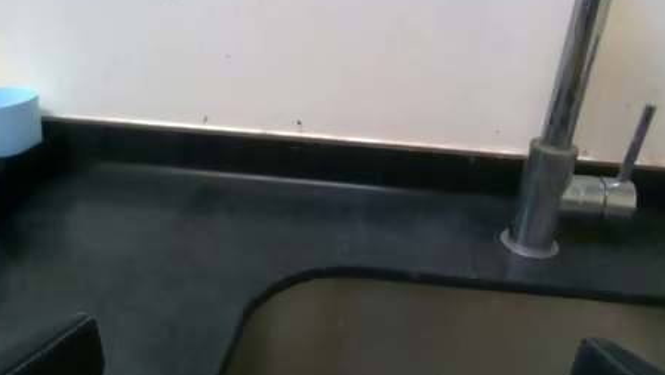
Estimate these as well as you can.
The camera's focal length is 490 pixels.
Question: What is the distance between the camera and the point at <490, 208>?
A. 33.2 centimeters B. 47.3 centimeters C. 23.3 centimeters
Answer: B.

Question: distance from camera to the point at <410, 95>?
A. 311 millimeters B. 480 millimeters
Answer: B.

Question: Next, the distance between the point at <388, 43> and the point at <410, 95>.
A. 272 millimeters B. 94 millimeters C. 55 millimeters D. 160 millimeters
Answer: C.

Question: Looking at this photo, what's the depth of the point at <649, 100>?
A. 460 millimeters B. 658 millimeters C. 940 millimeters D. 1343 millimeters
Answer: A.

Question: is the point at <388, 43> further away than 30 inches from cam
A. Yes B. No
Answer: B.

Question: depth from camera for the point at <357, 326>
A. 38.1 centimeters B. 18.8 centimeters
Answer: A.

